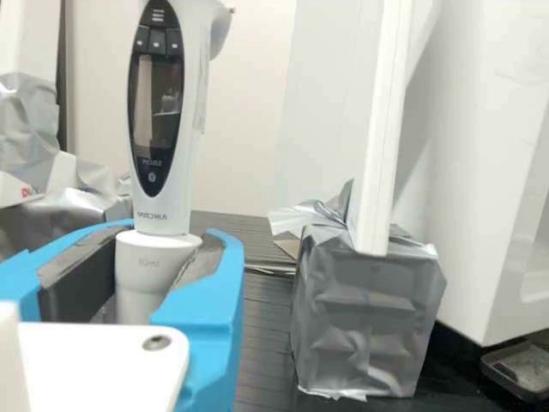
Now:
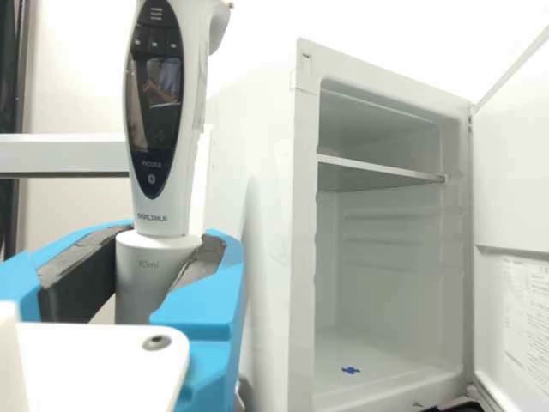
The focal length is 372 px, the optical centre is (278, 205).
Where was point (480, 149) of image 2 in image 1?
out of view
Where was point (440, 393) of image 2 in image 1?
out of view
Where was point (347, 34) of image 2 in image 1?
out of view
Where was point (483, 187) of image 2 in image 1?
out of view
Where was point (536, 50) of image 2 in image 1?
out of view
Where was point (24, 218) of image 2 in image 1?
[72, 63]
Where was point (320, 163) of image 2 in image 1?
out of view
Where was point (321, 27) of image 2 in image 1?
out of view
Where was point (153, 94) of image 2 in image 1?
moved
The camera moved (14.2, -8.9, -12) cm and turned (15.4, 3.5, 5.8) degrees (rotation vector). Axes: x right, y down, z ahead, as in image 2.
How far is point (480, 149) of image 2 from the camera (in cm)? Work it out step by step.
Same point in image 1: out of view, so can't triangulate
Depth by eye ≈ 54.3 cm
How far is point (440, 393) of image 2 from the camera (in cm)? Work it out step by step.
Same point in image 1: out of view, so can't triangulate
Depth by eye ≈ 50.9 cm
